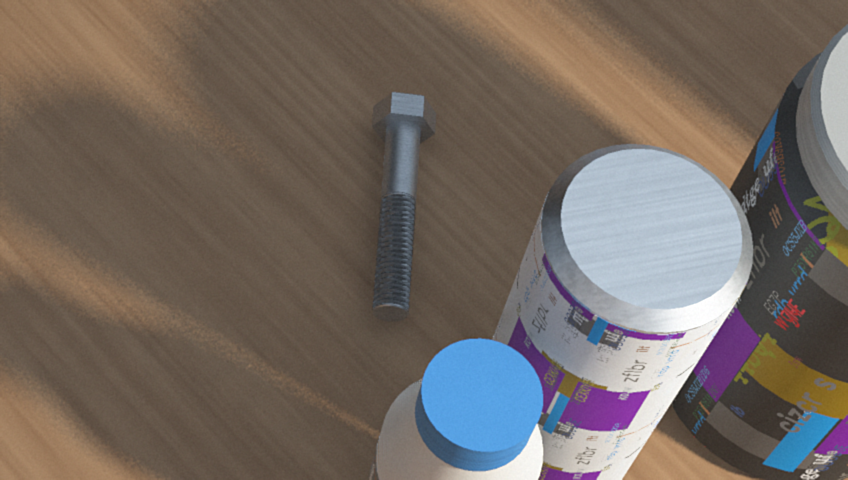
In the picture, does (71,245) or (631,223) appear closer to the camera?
(631,223)

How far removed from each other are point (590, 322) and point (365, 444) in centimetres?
13.3

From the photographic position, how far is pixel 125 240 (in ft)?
1.73

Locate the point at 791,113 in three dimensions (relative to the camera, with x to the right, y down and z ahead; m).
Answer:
(0.095, -0.033, 0.423)

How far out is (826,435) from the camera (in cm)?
47.5

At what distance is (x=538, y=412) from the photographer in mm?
397

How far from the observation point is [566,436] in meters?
0.44

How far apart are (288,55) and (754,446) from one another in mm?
209

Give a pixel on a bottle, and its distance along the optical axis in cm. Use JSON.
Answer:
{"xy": [465, 419], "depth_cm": 39.3}

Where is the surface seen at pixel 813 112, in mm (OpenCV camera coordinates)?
(97, -32, 405)

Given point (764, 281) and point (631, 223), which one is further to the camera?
point (764, 281)

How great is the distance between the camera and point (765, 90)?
59.1 cm

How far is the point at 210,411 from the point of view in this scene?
1.646 feet

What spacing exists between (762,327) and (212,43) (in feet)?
0.74

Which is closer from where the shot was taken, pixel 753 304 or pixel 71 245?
pixel 753 304

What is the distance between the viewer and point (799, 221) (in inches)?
16.24

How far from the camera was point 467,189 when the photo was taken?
55.4cm

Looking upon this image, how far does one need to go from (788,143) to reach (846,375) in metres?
0.07
